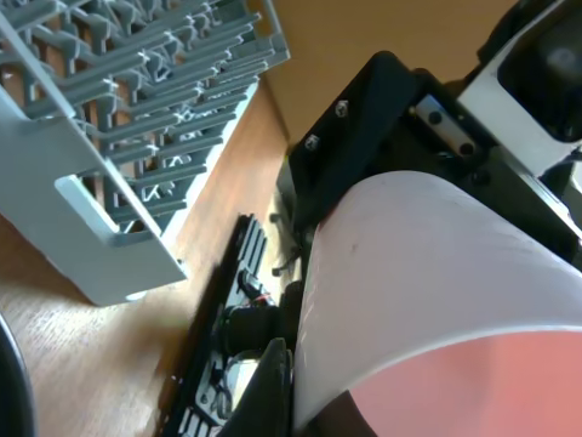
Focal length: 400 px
| the point at (304, 362) depth value | 7.1 centimeters |
| the point at (161, 415) depth value | 39.8 centimeters |
| the point at (375, 264) depth value | 8.1 centimeters |
| the point at (279, 282) depth value | 72.6 centimeters |
